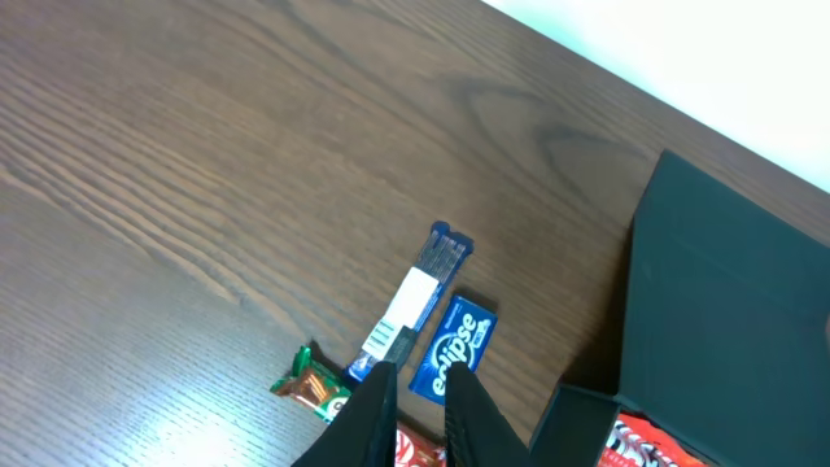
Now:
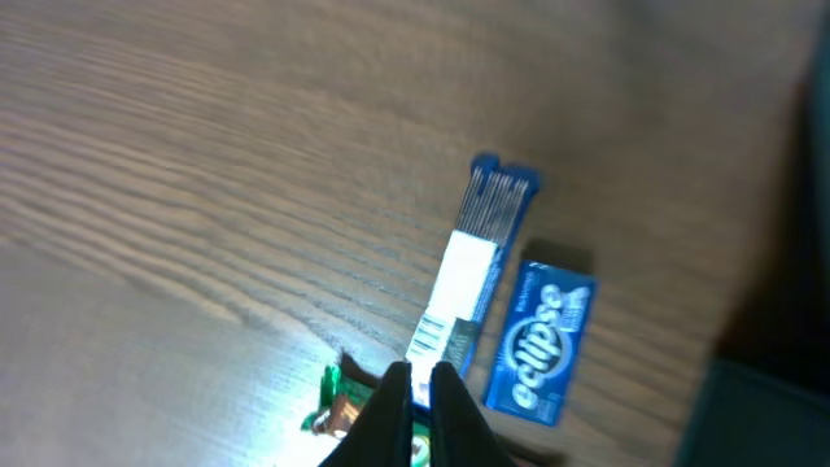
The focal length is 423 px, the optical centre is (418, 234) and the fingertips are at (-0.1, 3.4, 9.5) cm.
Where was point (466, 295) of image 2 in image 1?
[412, 311]
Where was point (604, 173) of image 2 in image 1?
[513, 252]
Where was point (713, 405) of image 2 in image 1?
[555, 413]
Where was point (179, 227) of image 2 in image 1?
[205, 222]
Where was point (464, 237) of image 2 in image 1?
[419, 272]
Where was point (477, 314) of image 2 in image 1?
[418, 325]
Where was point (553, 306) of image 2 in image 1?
[468, 328]
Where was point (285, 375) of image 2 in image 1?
[261, 350]
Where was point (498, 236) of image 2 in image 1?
[441, 276]
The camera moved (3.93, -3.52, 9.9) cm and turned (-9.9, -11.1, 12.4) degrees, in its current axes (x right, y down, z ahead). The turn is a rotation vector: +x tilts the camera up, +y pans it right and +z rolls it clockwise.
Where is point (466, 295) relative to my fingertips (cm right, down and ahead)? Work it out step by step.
Match in image 1: (412, 311)
Lens distortion: small
Corrected for the turn = (412, 311) rotated by (9.9, 11.1, -12.4) degrees = (503, 229)
Parallax in y = 229 − 295 = -66 px
Pixels from centre = 229 − 234 = -5 px
Depth = (focal length × move down − pixels from centre × move ahead) / parallax = (423 × (-3.52) − (-5) × 9.9) / (-66) = (-1488.96 − (-49.5)) / (-66) = -1439.46 / (-66) = 21.8 cm
Right of the camera = (x − centre x) × depth / focal length = (466 − 418) × 21.8 / 423 = 2.5 cm
Down from the camera = (y − centre y) × depth / focal length = (295 − 234) × 21.8 / 423 = 3.1 cm
From the fingertips = (right, down, depth) − fingertips = (2.5, 3.1, 21.8) − (-0.1, 3.4, 9.5) = (2.6, -0.3, 12.3) cm
Between the fingers? no
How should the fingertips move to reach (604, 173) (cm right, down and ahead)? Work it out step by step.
Match in image 1: (513, 252)
Lens distortion: small
Corrected for the turn = (513, 252) rotated by (9.9, 11.1, -12.4) degrees = (599, 146)
Parallax in y = 146 − 173 = -27 px
Pixels from centre = 146 − 234 = -88 px
Depth = (focal length × move down − pixels from centre × move ahead) / parallax = (423 × (-3.52) − (-88) × 9.9) / (-27) = (-1488.96 − (-871.2)) / (-27) = -617.76 / (-27) = 22.9 cm
Right of the camera = (x − centre x) × depth / focal length = (604 − 418) × 22.9 / 423 = 10.1 cm
Down from the camera = (y − centre y) × depth / focal length = (173 − 234) × 22.9 / 423 = -3.3 cm
From the fingertips = (right, down, depth) − fingertips = (10.1, -3.3, 22.9) − (-0.1, 3.4, 9.5) = (10.2, -6.7, 13.4) cm
Between the fingers? no
